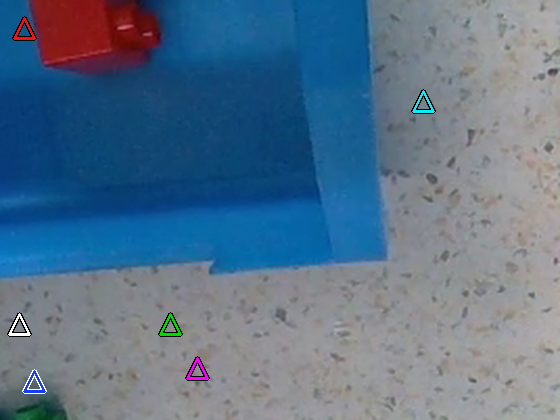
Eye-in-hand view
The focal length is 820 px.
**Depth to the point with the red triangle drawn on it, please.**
About 242 mm.

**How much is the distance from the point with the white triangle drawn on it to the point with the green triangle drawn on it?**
About 48 mm.

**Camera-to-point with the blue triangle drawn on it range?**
About 254 mm.

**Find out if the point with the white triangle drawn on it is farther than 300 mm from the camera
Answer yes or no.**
No.

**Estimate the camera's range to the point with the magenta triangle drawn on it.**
About 247 mm.

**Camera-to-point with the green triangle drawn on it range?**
About 247 mm.

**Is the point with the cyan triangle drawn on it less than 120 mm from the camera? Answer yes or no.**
No.

